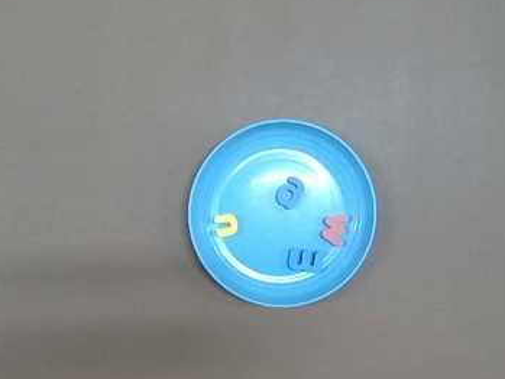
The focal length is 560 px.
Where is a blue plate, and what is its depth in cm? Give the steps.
Pixel: (281, 207)
Opposite edges: (216, 147), (348, 279)
Apparent size = sqrt((348 - 216)^2 + (279 - 147)^2) = 187 px
True size: about 19.7 cm
Depth = focal length * true size / apparent size = 560 * 19.7 / 187 = 59.0 cm
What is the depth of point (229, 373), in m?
0.627
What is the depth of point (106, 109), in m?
0.607
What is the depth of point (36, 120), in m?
0.610
